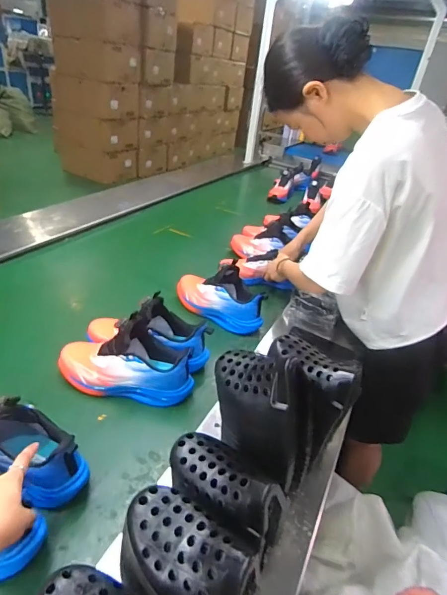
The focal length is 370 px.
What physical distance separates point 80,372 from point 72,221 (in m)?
0.939

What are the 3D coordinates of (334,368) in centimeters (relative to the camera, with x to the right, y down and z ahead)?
(15.2, 9.7, 50.7)

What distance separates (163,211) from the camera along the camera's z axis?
161.6cm

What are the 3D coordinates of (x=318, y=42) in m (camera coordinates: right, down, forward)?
(0.183, -0.492, 0.712)

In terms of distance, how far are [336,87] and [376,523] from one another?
952 mm

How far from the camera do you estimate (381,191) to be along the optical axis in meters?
0.681

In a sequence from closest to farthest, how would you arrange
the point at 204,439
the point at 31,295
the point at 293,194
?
the point at 204,439 → the point at 31,295 → the point at 293,194

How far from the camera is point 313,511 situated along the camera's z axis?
0.580m

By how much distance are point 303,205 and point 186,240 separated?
1.755ft

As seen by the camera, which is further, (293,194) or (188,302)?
(293,194)

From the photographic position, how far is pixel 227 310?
95.5 centimetres

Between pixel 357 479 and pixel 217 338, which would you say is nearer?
pixel 217 338

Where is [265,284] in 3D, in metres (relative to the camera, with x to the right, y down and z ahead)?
(0.134, -0.040, 1.167)

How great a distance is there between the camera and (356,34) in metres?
0.691

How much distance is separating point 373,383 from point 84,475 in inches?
42.56

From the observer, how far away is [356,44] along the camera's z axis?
69.7 cm

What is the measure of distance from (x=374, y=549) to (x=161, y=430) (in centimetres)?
57.6

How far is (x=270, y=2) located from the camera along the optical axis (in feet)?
7.485

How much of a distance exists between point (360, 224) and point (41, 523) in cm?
68.8

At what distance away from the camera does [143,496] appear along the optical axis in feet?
1.367

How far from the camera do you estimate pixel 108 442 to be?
652mm

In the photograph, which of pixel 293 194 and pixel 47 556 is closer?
pixel 47 556

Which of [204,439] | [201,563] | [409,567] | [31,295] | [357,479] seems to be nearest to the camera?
[201,563]
